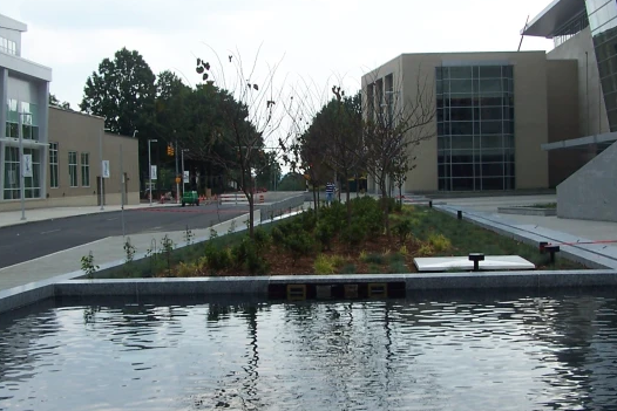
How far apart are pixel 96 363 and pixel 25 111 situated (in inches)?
2363

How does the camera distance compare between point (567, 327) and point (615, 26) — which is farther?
point (615, 26)

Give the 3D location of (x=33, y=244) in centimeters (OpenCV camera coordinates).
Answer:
(-947, 134, 3165)

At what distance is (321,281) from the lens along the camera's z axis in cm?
1645

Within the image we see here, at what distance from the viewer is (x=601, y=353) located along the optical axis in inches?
435

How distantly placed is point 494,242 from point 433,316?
1151cm

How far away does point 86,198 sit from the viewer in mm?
76584

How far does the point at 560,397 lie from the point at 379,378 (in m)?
1.89

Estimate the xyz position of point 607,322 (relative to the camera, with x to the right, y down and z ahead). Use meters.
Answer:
(4.30, 1.69, 13.19)

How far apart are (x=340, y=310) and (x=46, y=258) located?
41.1 ft

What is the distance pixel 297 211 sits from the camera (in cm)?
4848

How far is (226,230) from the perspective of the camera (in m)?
35.2

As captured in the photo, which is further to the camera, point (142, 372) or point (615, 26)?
point (615, 26)

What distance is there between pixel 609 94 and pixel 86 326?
53104 millimetres

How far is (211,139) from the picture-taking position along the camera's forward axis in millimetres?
24362

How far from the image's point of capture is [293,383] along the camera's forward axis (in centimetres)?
959

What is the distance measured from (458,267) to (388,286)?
239 centimetres

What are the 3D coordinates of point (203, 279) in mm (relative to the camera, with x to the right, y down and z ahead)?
(-1909, 1345, 16691)

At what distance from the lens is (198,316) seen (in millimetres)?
14311

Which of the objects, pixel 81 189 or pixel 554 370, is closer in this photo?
pixel 554 370

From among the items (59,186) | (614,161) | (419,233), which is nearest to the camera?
(419,233)

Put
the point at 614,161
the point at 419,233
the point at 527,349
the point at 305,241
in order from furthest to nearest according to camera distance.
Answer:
the point at 614,161, the point at 419,233, the point at 305,241, the point at 527,349
